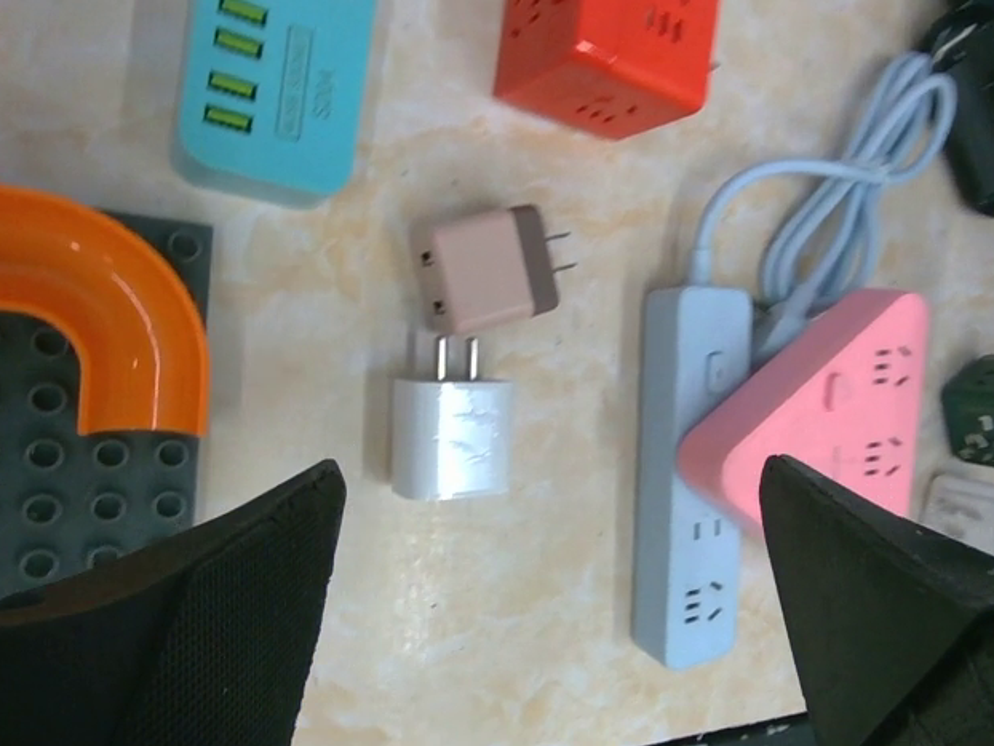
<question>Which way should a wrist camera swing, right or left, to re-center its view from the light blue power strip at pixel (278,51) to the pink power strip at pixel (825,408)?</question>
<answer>right</answer>
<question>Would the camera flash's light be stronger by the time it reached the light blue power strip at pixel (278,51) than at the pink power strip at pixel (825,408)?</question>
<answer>yes</answer>
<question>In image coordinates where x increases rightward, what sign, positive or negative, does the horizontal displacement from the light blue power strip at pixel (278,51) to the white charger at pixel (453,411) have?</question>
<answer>positive</answer>
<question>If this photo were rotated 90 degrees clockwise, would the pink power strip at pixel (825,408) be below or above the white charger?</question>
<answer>below</answer>
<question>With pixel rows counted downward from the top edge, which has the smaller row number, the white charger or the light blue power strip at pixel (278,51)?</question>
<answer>the light blue power strip</answer>
